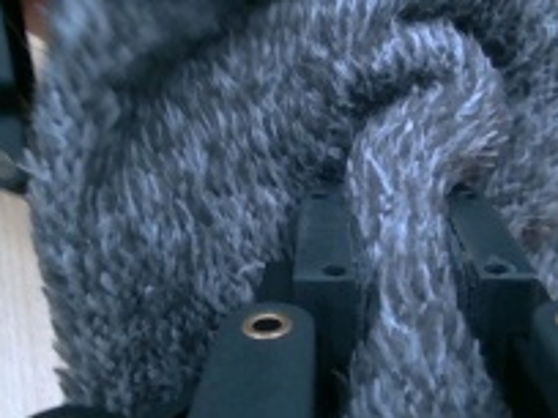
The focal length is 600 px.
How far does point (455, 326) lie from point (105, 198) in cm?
5.7

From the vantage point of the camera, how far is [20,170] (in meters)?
0.118

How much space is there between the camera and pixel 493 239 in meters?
0.083

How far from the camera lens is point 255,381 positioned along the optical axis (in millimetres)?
62

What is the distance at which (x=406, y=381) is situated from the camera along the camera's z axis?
0.074m

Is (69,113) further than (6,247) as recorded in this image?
No

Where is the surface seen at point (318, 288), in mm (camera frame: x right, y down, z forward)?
(5, 10, 77)

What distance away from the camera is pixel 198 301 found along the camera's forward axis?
0.324 feet

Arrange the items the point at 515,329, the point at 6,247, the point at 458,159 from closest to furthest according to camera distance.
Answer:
1. the point at 515,329
2. the point at 458,159
3. the point at 6,247

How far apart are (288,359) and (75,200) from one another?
48 millimetres

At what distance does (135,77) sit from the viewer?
0.095 meters

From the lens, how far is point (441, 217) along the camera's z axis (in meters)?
0.089

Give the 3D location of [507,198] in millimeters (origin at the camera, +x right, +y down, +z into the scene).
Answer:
(43, -2, 108)

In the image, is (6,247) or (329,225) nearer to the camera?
(329,225)

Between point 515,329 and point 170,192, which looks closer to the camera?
point 515,329

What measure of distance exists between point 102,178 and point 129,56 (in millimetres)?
20

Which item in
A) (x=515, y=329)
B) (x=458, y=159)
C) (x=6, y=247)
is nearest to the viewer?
(x=515, y=329)

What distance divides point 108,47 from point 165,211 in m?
0.027

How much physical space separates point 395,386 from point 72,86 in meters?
0.064

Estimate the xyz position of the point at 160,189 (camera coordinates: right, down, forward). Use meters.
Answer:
(-0.019, -0.003, 0.099)

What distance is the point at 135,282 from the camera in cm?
9.9

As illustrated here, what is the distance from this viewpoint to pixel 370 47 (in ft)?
0.326

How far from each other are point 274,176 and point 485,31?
0.048 metres
